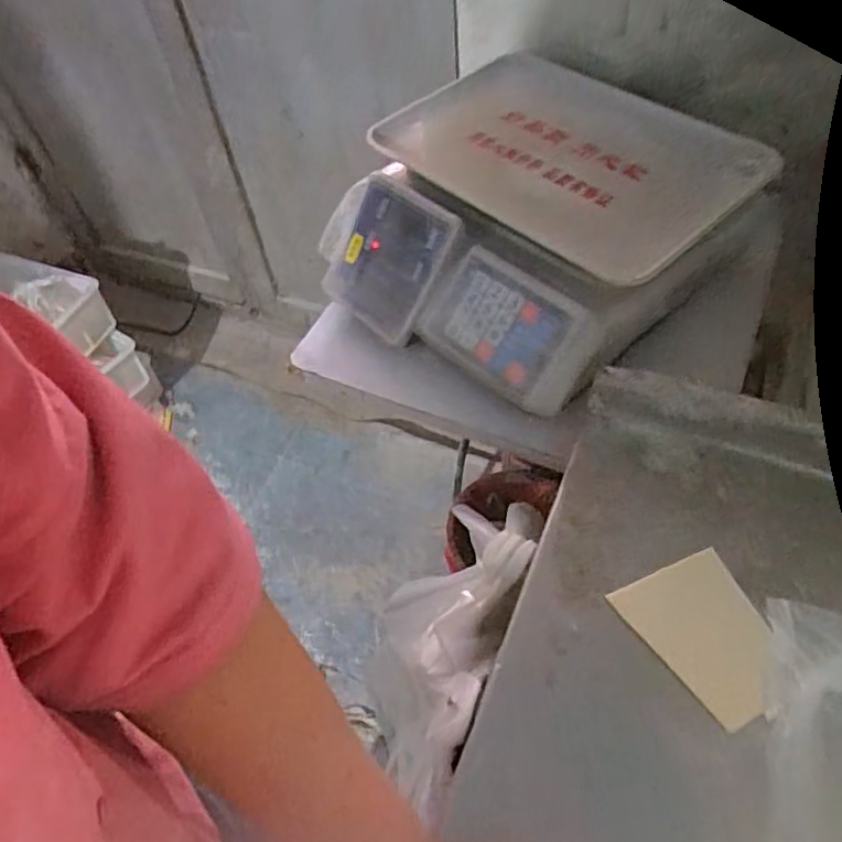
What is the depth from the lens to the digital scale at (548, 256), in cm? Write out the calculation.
Opposite edges: (367, 131), (694, 292)
Physical span across the view: about 35.7 cm
Span in the image = sqrt((694 - 367)^2 + (292 - 131)^2) = 364 px
Focal length: about 660 px
Distance = focal length * physical span / span in the image = 660 * 35.7 / 364 = 64.7 cm
